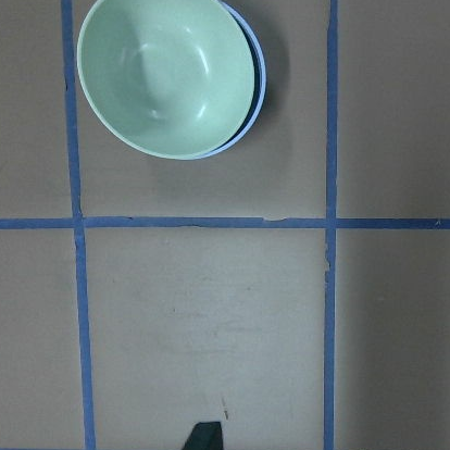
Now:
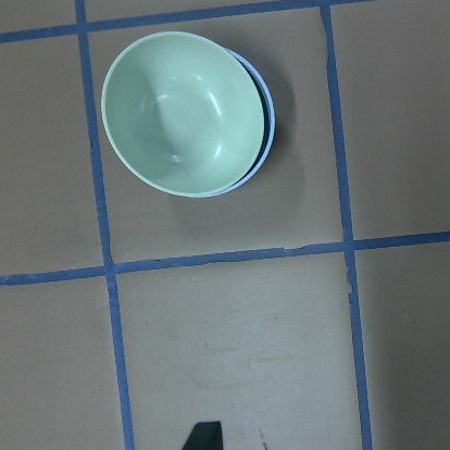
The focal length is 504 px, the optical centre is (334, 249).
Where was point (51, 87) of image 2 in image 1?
[26, 18]
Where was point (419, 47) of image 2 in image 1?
[426, 19]
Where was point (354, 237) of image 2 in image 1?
[337, 215]
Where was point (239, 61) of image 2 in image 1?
[232, 15]
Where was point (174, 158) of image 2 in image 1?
[153, 114]
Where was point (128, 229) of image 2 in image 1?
[101, 182]
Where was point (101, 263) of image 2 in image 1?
[70, 215]
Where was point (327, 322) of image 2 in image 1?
[301, 298]
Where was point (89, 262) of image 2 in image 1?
[57, 212]
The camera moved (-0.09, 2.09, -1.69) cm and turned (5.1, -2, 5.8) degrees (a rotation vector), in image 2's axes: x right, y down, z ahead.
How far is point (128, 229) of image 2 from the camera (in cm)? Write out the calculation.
Same point in image 1: (101, 182)
Lens distortion: small
With the camera's turn undone = (101, 182) rotated by (-5.1, 2, -5.8) degrees = (120, 250)
Shift in y = 250 - 229 = 21 px
Pixels from centre = 250 - 249 = 1 px
Depth = (focal length · move down - pixels from centre · move ahead) / shift = (504 · 2.09 - 1 · (-1.69)) / 21 = (1053.36 - (-1.69)) / 21 = 1055.05 / 21 = 50.2 cm
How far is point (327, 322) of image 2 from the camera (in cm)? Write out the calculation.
Same point in image 1: (301, 298)
Lens distortion: small
With the camera's turn undone = (301, 298) rotated by (-5.1, 2, -5.8) degrees = (326, 346)
Shift in y = 346 - 322 = 24 px
Pixels from centre = 346 - 249 = 97 px
Depth = (focal length · move down - pixels from centre · move ahead) / shift = (504 · 2.09 - 97 · (-1.69)) / 24 = (1053.36 - (-163.93)) / 24 = 1217.29 / 24 = 50.7 cm
